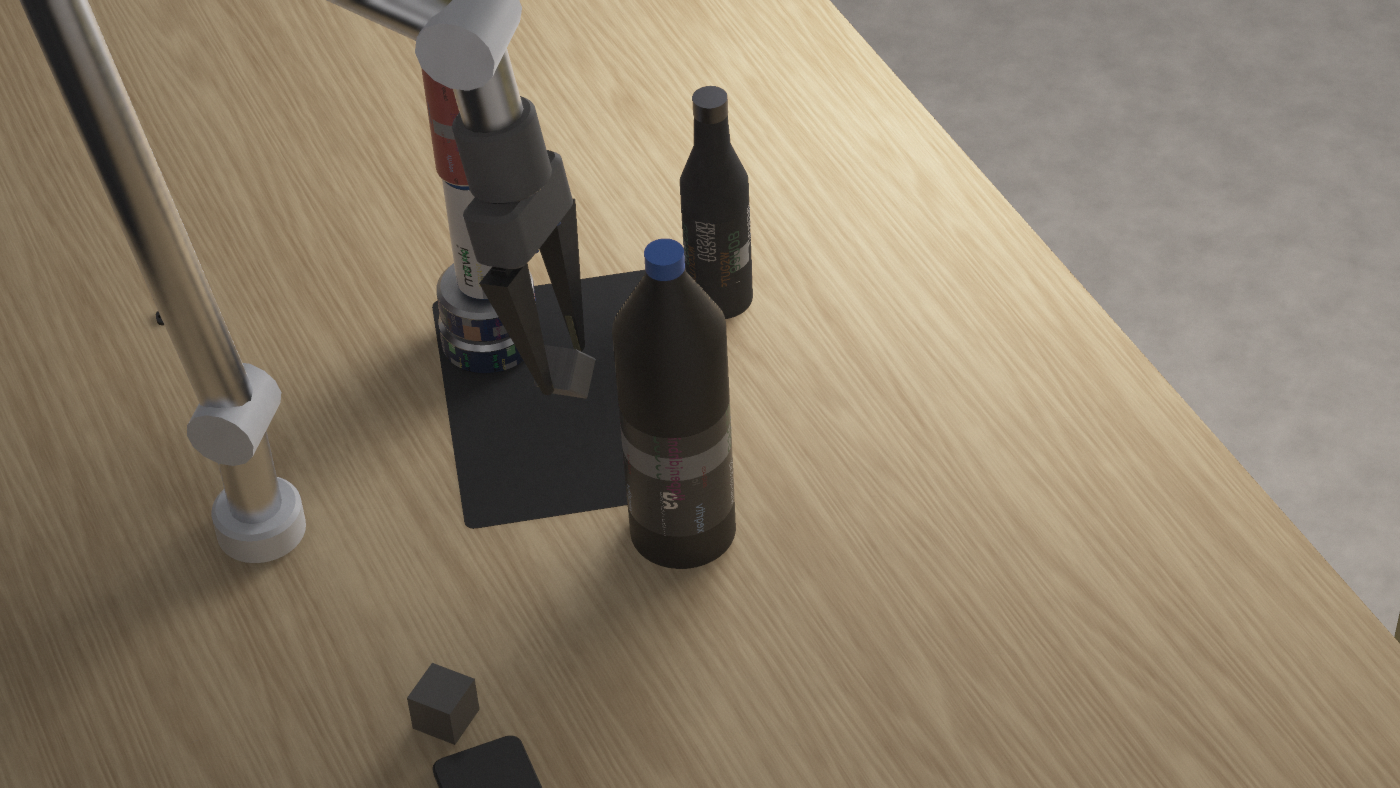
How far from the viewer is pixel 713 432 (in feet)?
6.992

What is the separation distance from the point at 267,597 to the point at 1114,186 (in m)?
2.041

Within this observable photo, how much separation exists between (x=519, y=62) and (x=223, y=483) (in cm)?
66.2

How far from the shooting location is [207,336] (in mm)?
2095

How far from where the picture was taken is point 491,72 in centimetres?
183.3

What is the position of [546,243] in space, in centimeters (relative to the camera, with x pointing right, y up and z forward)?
(-11.2, 11.0, 199.1)

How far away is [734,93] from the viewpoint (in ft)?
8.716

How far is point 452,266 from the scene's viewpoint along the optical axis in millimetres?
2393

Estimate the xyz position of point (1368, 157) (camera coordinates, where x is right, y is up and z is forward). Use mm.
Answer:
(979, 346, 3988)

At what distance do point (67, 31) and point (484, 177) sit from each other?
12.13 inches

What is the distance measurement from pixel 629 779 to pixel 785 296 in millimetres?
548

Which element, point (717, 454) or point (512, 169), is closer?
point (512, 169)

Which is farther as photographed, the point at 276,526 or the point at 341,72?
the point at 341,72

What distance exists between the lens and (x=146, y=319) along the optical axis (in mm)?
2465

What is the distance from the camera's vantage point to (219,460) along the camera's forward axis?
2.172m

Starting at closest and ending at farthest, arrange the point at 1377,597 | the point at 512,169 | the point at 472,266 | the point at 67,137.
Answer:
the point at 512,169 → the point at 472,266 → the point at 67,137 → the point at 1377,597

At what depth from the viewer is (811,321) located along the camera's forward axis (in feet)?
7.964
